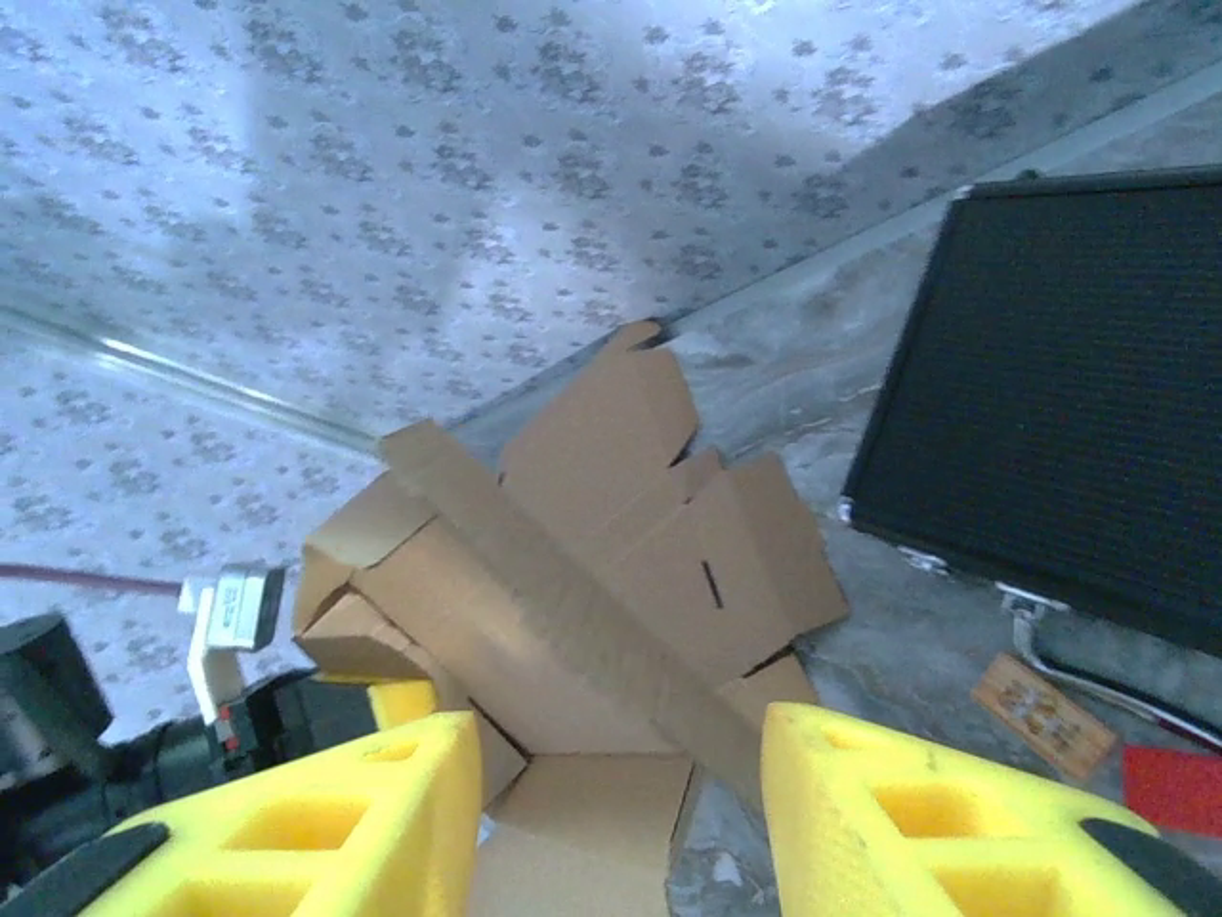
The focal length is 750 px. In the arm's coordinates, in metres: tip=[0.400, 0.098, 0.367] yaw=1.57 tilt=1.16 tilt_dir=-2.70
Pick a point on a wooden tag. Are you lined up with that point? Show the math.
Wooden tag: pixel (1066, 736)
Spot straight below the gripper: (1190, 833)
Gap right in the picture ≈ -0.043 m
Gap up in the picture ≈ 0.044 m
Picture right, in the arm's axes = (cos(yaw), sin(yaw)) = (cos(1.57), sin(1.57)) = (0.001, 1.000)
Picture up, in the arm's axes = (-sin(yaw), cos(yaw)) = (-1.000, 0.001)
Move = gap right × picture right + gap up × picture up = -0.043 × (0.001, 1.000) + 0.044 × (-1.000, 0.001) = (-0.044, -0.043) m
Target = tip + move = (0.400, 0.098) + (-0.044, -0.043) = (0.356, 0.055) m
Distance to move = √((-0.044)² + (-0.043)²) = 0.062 m
Lined up (within 0.02 m)? 0.062 ≥ 0.02, so no
